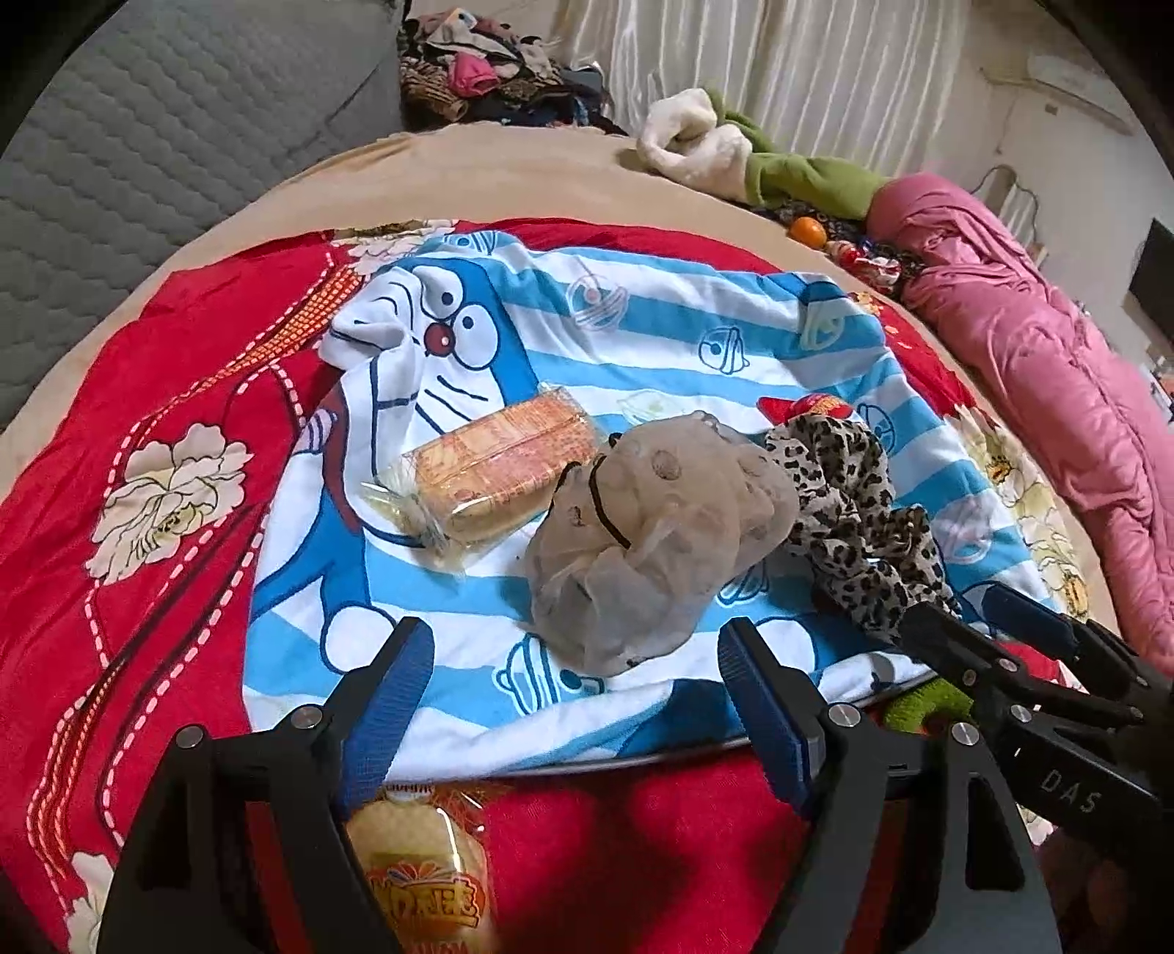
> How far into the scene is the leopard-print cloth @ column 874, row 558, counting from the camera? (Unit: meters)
0.150 meters.
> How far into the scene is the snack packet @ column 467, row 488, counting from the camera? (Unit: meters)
0.153 meters.
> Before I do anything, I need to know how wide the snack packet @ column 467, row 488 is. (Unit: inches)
Around 1.7 inches, I'd say.
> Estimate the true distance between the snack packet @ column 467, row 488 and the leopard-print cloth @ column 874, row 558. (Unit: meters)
Approximately 0.156 meters.
